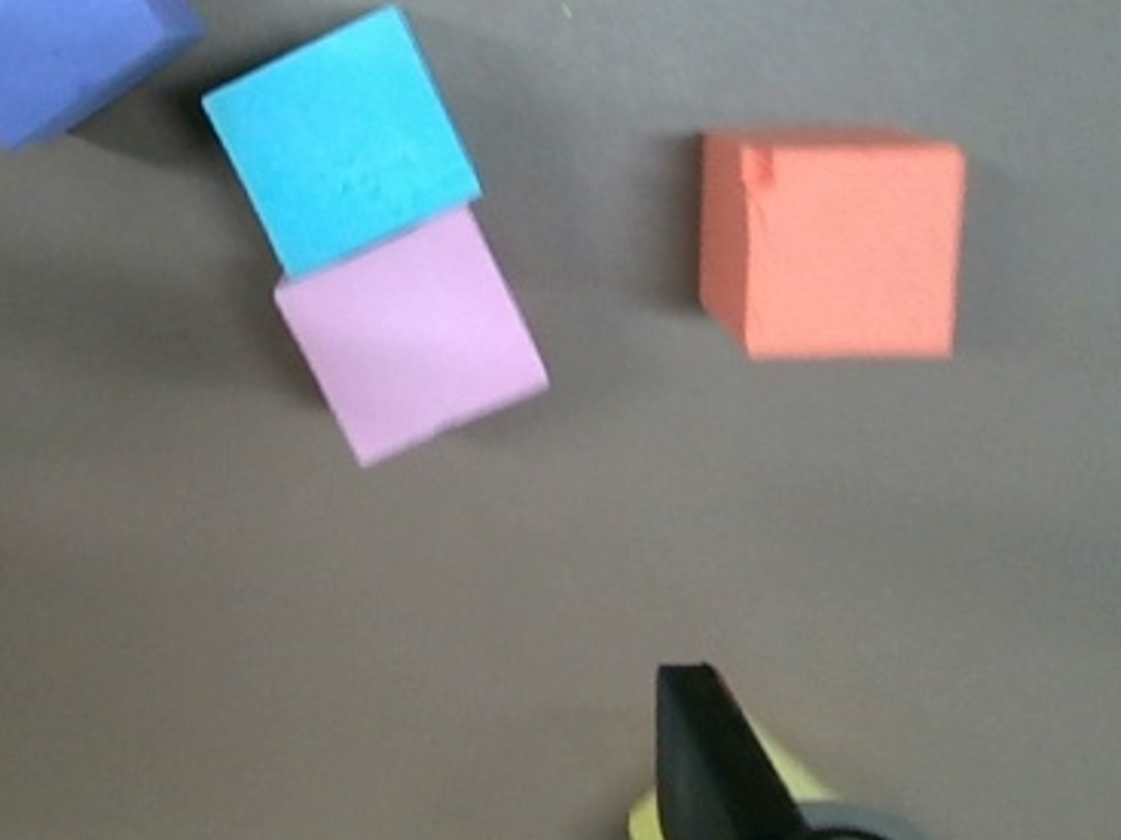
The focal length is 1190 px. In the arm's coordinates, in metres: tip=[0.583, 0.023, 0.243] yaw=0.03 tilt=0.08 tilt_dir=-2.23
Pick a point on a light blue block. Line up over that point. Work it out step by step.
Light blue block: at (337, 132)
Going straight down, the gripper lands at: (376, 345)
Offset right in the image: about -0.010 m
Offset up in the image: about 0.061 m
Image right, in the arm's axes = (cos(yaw), sin(yaw)) = (cos(0.03), sin(0.03)) = (1.000, 0.030)
Image up, in the arm's axes = (-sin(yaw), cos(yaw)) = (-0.030, 1.000)
Move = offset right * image right + offset up * image up = -0.010 * (1.000, 0.030) + 0.061 * (-0.030, 1.000) = (-0.012, 0.061) m
Target = tip + move = (0.583, 0.023) + (-0.012, 0.061) = (0.571, 0.084) m
Distance to move = sqrt((-0.012)^2 + 0.061^2) = 0.062 m
Lined up to begin with (within 0.02 m)? 0.062 >= 0.02, so no
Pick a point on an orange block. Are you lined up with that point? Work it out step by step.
Orange block: at (826, 224)
Going straight down, the gripper lands at: (376, 345)
Offset right in the image: about 0.126 m
Offset up in the image: about 0.035 m
Image right, in the arm's axes = (cos(yaw), sin(yaw)) = (cos(0.03), sin(0.03)) = (1.000, 0.030)
Image up, in the arm's axes = (-sin(yaw), cos(yaw)) = (-0.030, 1.000)
Move = offset right * image right + offset up * image up = 0.126 * (1.000, 0.030) + 0.035 * (-0.030, 1.000) = (0.125, 0.039) m
Target = tip + move = (0.583, 0.023) + (0.125, 0.039) = (0.708, 0.062) m
Distance to move = sqrt(0.125^2 + 0.039^2) = 0.131 m
Lined up (within 0.02 m)? 0.131 >= 0.02, so no
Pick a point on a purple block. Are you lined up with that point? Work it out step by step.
Purple block: at (413, 337)
Going straight down, the gripper lands at: (376, 345)
Offset right in the image: about 0.011 m
Offset up in the image: about 0.002 m
Image right, in the arm's axes = (cos(yaw), sin(yaw)) = (cos(0.03), sin(0.03)) = (1.000, 0.030)
Image up, in the arm's axes = (-sin(yaw), cos(yaw)) = (-0.030, 1.000)
Move = offset right * image right + offset up * image up = 0.011 * (1.000, 0.030) + 0.002 * (-0.030, 1.000) = (0.011, 0.002) m
Target = tip + move = (0.583, 0.023) + (0.011, 0.002) = (0.594, 0.025) m
Distance to move = sqrt(0.011^2 + 0.002^2) = 0.011 m
Lined up (within 0.02 m)? 0.011 < 0.02, so yes
